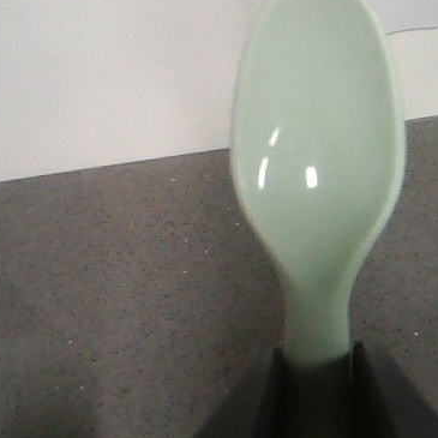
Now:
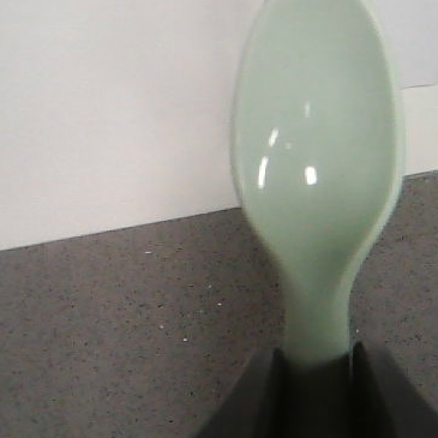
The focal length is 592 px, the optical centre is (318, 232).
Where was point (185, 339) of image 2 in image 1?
[206, 251]
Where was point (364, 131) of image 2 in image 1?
moved
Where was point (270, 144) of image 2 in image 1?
moved
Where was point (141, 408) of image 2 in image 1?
[166, 305]
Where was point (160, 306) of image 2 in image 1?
[184, 224]
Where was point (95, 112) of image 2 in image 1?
[132, 41]
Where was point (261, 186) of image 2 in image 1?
moved
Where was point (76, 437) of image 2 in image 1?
[109, 327]
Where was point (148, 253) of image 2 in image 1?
[173, 180]
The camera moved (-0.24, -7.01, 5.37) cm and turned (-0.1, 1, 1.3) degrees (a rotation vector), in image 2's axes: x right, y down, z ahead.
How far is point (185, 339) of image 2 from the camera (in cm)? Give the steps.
In image 1: (206, 251)
Lens distortion: small
Corrected for the turn = (206, 251) rotated by (0.1, -1, -1.3) degrees = (196, 253)
Shift in y = 253 - 339 = -86 px
Pixels from centre = 253 - 232 = 21 px
Depth = (focal length * move down - pixels from centre * move ahead) / shift = (592 * (-7.01) - 21 * 5.37) / (-86) = (-4149.92 - 112.77) / (-86) = -4262.69 / (-86) = 49.6 cm
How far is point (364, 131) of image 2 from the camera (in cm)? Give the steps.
In image 1: it moved, so can't triangulate
Depth by eye ~ 10.8 cm
